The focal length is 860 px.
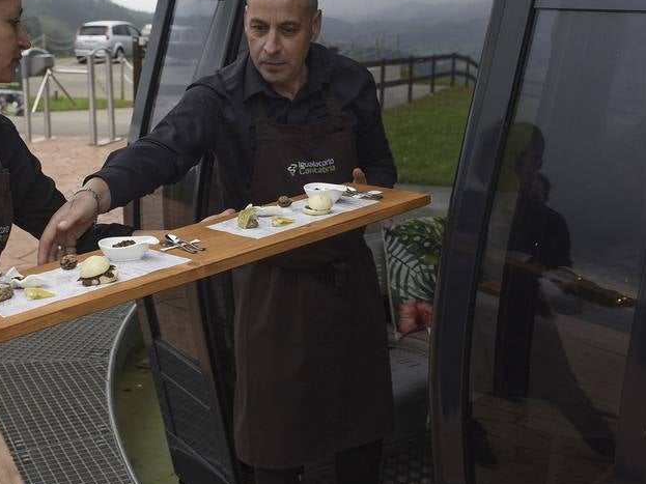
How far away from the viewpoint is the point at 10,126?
202cm

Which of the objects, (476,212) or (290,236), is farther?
(290,236)

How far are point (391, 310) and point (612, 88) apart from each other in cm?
252

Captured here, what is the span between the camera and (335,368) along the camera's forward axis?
269 cm

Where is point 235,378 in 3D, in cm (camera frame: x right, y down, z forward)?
(-28, 44, 279)

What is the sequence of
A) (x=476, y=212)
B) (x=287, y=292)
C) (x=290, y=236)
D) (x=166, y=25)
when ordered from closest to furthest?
(x=476, y=212), (x=290, y=236), (x=287, y=292), (x=166, y=25)

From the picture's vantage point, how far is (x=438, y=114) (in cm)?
400

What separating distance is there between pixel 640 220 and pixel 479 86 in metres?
0.42

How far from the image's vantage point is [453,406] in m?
1.78

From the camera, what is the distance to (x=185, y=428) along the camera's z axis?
10.3 ft

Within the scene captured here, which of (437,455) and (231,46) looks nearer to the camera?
(437,455)

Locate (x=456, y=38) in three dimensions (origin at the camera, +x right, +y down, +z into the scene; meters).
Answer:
(0.59, -0.89, 3.76)

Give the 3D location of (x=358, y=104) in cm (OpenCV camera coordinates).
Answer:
(11, -45, 279)

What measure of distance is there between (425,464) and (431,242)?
999 millimetres

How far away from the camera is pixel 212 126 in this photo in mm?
2505

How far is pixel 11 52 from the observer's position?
71.4 inches

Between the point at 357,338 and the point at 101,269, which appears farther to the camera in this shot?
the point at 357,338

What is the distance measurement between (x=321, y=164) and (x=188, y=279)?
1.02m

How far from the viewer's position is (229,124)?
2.57 m

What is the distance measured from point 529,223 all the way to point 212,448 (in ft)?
5.71

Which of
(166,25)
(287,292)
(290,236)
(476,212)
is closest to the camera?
(476,212)

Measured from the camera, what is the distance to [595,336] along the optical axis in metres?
1.51

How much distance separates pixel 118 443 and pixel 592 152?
2.68 metres
